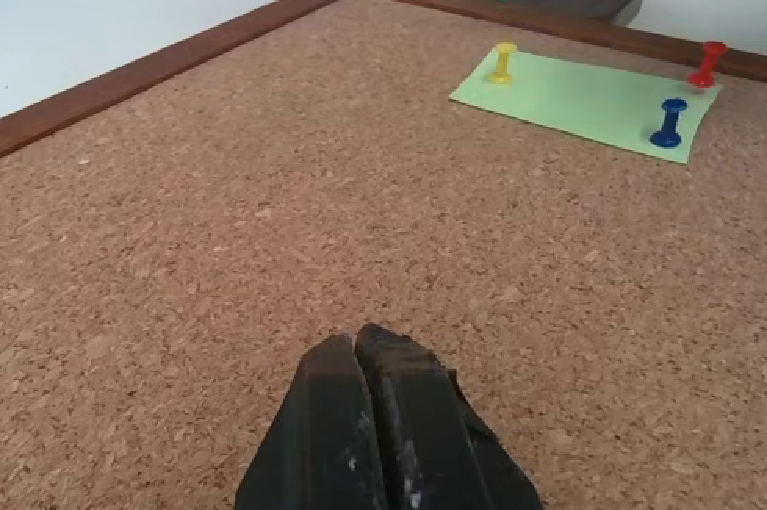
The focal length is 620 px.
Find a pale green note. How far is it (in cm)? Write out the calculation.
Position in the image: (606, 105)
Edges: (465, 80), (699, 125)
Size in pixels = sqrt((699 - 465)^2 + (125 - 80)^2) = 238 px
Real size: about 7.2 cm
Distance from the camera = focal length * real size / size in pixels = 620 * 7.2 / 238 = 18.8 cm
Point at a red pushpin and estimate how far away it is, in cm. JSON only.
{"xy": [700, 79], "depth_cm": 20.1}
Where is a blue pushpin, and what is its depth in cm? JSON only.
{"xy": [669, 140], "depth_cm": 17.4}
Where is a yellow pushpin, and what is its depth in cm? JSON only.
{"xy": [504, 47], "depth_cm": 21.3}
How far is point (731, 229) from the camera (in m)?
0.146
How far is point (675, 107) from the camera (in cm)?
17.2
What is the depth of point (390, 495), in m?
0.064
